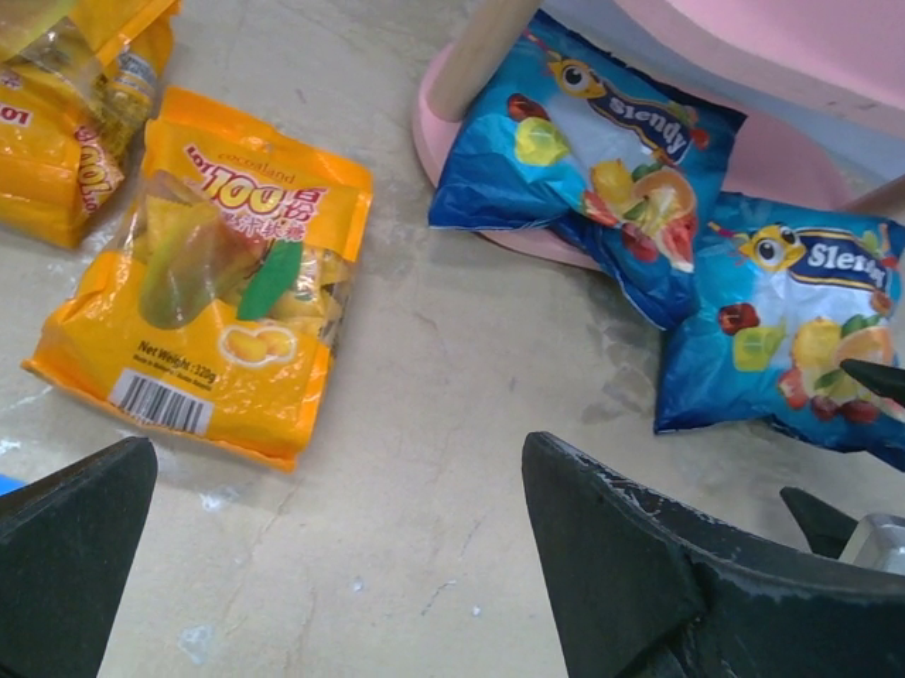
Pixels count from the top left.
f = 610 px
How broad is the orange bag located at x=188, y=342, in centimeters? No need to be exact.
About 11 cm.
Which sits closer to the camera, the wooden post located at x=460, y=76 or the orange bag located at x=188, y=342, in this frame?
The orange bag, I think.
